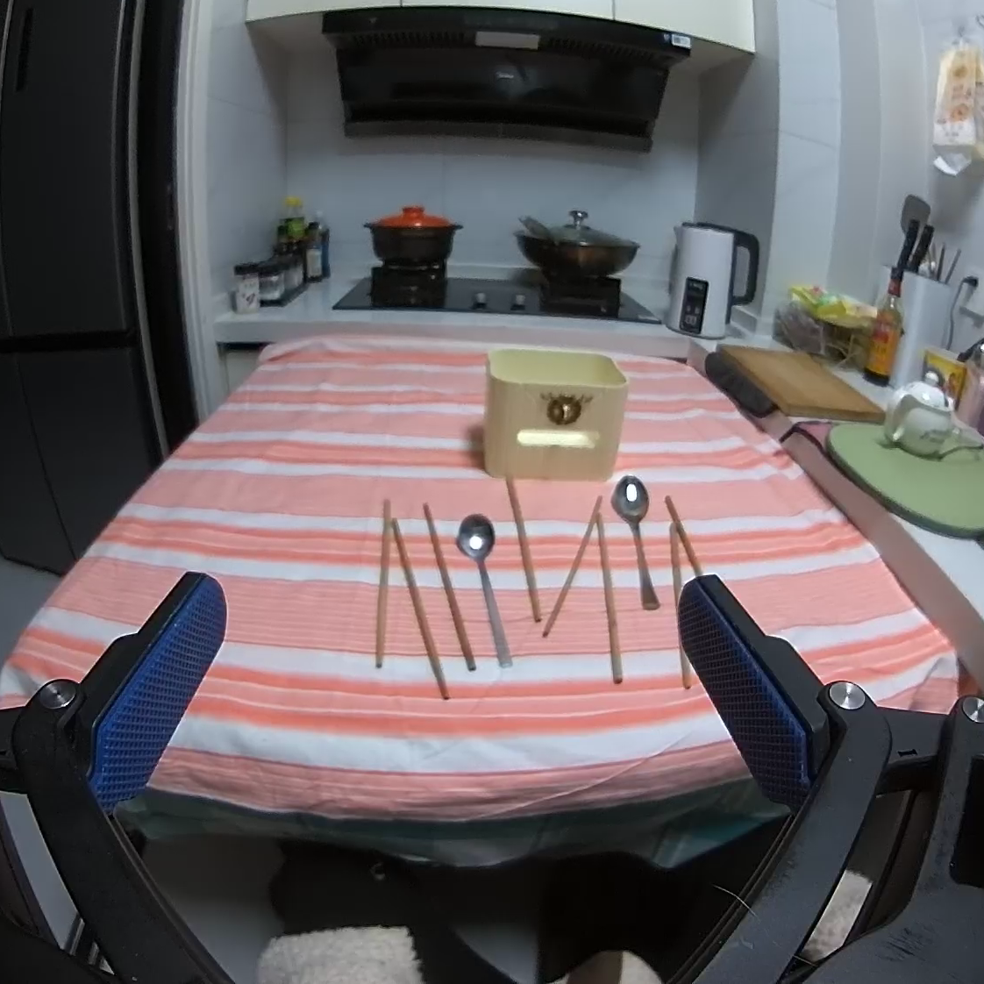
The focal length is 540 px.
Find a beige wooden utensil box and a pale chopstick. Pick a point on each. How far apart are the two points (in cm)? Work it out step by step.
Beige wooden utensil box: pixel (552, 411), depth ~ 60.2 cm
Pale chopstick: pixel (445, 578), depth ~ 47.5 cm
Difference in the image plane ~ 19.4 cm
Depth difference = 60.2 - 47.5 = 12.7 cm
Total distance = sqrt(difference in the image plane**2 + depth difference**2) = sqrt(19.4**2 + 12.7**2) = 23.2 cm
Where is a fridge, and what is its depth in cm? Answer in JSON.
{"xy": [26, 154], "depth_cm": 87.3}
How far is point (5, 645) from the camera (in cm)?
107.9
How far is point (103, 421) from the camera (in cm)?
113.2
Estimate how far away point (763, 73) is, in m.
0.954
